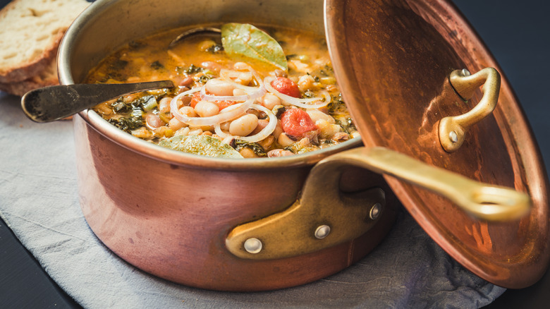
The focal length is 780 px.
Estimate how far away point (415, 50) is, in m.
0.49
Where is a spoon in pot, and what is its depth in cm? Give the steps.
Location: (77, 97)
Endpoints: (22, 107), (170, 82)
Span in pixels = √((170 - 22)² + (107 - 82)²) = 150 px
Actual span ≈ 9.2 cm
Depth = focal length · actual span / span in pixels = 780 · 9.2 / 150 = 47.8 cm
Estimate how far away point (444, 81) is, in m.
0.50
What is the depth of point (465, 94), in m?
0.50
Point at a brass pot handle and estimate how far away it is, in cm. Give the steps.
Location: (361, 209)
Endpoints: (230, 232), (526, 194)
Span in pixels = √((526 - 230)² + (232 - 194)²) = 298 px
Actual span ≈ 18.0 cm
Depth = focal length · actual span / span in pixels = 780 · 18.0 / 298 = 47.1 cm
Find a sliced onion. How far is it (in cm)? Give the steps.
Location: (207, 119)
Endpoints: (170, 111), (244, 113)
Span in pixels = √((244 - 170)² + (113 - 111)²) = 74 px
Actual span ≈ 5.3 cm
Depth = focal length · actual span / span in pixels = 780 · 5.3 / 74 = 55.9 cm
